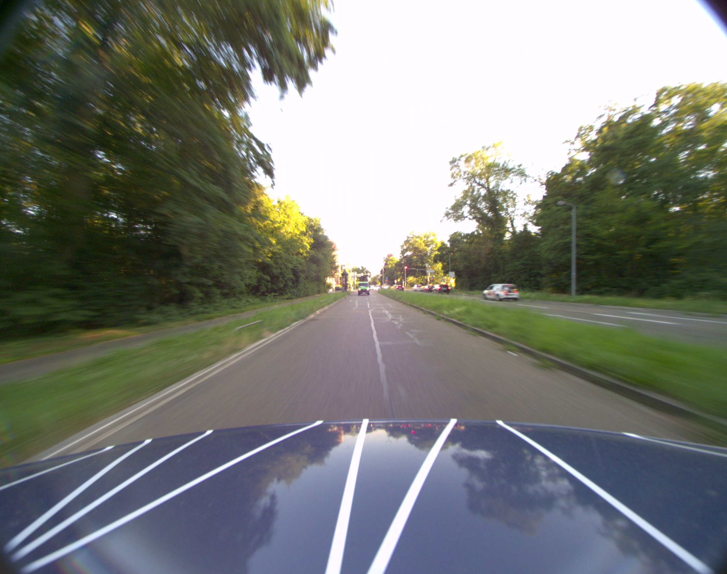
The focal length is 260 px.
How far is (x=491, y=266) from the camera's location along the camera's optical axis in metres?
38.6

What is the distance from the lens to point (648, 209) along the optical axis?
15927 millimetres

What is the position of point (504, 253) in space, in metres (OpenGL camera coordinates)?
(20.07, 4.76, -36.83)

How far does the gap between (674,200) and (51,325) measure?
106 feet

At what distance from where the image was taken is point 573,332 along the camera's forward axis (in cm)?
656

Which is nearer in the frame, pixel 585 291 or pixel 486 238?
pixel 585 291

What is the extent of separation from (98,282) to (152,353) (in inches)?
186

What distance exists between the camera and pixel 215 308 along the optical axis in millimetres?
15733

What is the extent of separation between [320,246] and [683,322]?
34931 mm

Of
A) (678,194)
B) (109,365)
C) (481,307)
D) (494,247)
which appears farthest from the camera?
(494,247)

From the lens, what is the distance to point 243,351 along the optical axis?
6.40m

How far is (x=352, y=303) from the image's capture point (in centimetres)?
2372

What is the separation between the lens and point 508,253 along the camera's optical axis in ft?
106

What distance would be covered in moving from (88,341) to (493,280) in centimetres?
4208

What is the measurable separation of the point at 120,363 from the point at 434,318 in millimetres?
10492

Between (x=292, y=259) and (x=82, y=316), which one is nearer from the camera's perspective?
(x=82, y=316)

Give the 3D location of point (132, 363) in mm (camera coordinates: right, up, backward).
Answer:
(-4981, -1649, -5654)

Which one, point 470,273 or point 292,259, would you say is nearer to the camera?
point 292,259

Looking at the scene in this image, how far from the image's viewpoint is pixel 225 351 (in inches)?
244

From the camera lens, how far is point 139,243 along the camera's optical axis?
10642 mm

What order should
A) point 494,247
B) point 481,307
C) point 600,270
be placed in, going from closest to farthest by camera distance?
1. point 481,307
2. point 600,270
3. point 494,247

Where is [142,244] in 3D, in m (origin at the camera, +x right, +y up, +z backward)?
(-9.03, 1.73, -10.73)

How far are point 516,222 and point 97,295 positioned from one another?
52965mm
